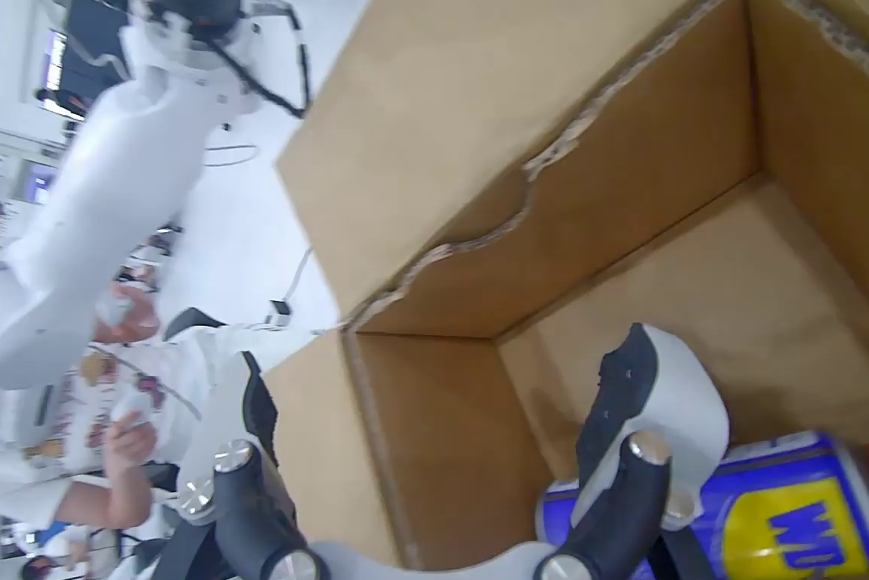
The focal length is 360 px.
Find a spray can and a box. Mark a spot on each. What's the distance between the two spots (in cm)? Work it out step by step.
Spray can: pixel (795, 506), depth ≈ 14.2 cm
Box: pixel (539, 151), depth ≈ 14.1 cm
Gap in the image plane ≈ 18.8 cm
Depth gap = 14.2 - 14.1 = 0.1 cm
Straight-line distance = √(gap in the image plane² + depth gap²) = √(18.8² + 0.1²) = 18.8 cm
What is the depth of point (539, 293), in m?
0.27
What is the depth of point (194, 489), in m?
0.08
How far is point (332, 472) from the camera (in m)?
0.21
